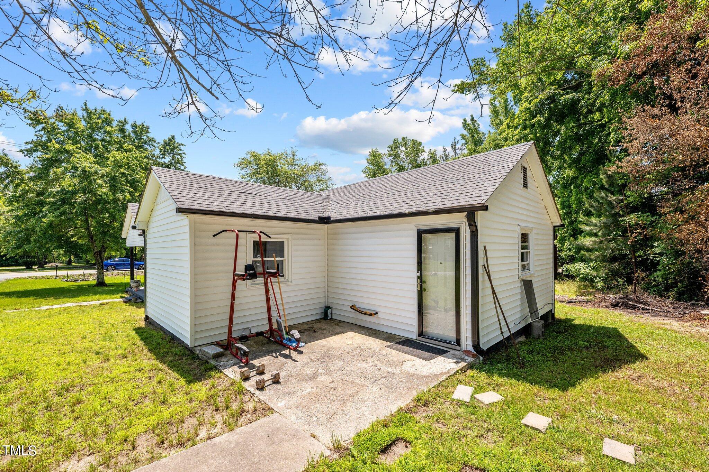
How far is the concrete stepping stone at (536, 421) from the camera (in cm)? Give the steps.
Opposite edges: (525, 416), (548, 426)
Physical size ~ 26.6 cm
Size in pixels = sqrt((548 - 525)**2 + (426 - 416)**2) = 25 px
Focal length ~ 280 px
Distance from the camera = focal length * physical size / size in pixels = 280 * 26.6 / 25 = 297.9 cm
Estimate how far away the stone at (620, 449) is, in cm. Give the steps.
Opposite edges: (602, 445), (634, 455)
Physical size ~ 30.4 cm
Size in pixels = sqrt((634 - 602)**2 + (455 - 445)**2) = 34 px
Distance from the camera = focal length * physical size / size in pixels = 280 * 30.4 / 34 = 250.4 cm
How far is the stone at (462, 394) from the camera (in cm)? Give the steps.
Opposite edges: (453, 391), (471, 396)
Physical size ~ 23.8 cm
Size in pixels = sqrt((471 - 453)**2 + (396 - 391)**2) = 19 px
Distance from the camera = focal length * physical size / size in pixels = 280 * 23.8 / 19 = 350.7 cm
